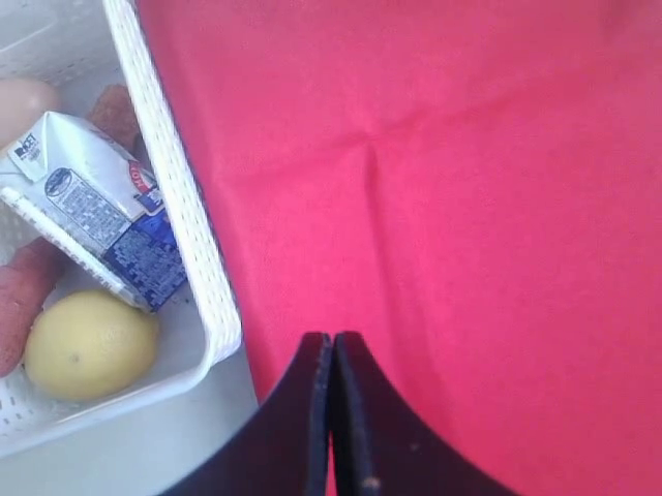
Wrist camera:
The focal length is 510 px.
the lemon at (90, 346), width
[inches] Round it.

I'd say 2 in.

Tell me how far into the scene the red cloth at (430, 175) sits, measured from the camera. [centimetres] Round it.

About 27 cm from the camera.

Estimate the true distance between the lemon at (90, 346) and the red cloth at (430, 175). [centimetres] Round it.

It comes to 19 cm.

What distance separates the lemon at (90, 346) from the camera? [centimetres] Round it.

That's 25 cm.

